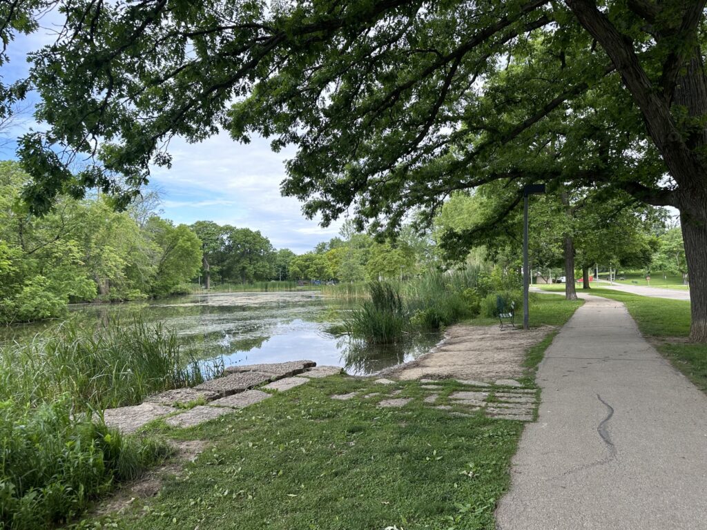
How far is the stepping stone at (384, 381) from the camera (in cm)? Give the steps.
Opposite edges: (375, 380), (394, 382)
Actual size ≈ 27.8 cm
Size in the image = √((394 - 375)² + (382 - 380)²) = 19 px
Focal length ≈ 430 px
Distance from the camera = focal length × actual size / size in the image = 430 × 27.8 / 19 = 629.2 cm
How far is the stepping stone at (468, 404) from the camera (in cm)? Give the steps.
Opposite edges: (452, 401), (484, 406)
Actual size ≈ 36.0 cm
Size in the image = √((484 - 452)² + (406 - 401)²) = 32 px
Distance from the camera = focal length × actual size / size in the image = 430 × 36.0 / 32 = 483.8 cm
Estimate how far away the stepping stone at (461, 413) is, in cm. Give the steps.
Opposite edges: (448, 412), (476, 415)
Actual size ≈ 28.6 cm
Size in the image = √((476 - 448)² + (415 - 412)²) = 28 px
Distance from the camera = focal length × actual size / size in the image = 430 × 28.6 / 28 = 439.2 cm
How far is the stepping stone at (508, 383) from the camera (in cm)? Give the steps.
Opposite edges: (495, 382), (521, 384)
Actual size ≈ 35.3 cm
Size in the image = √((521 - 495)² + (384 - 382)²) = 26 px
Distance from the camera = focal length × actual size / size in the image = 430 × 35.3 / 26 = 583.8 cm
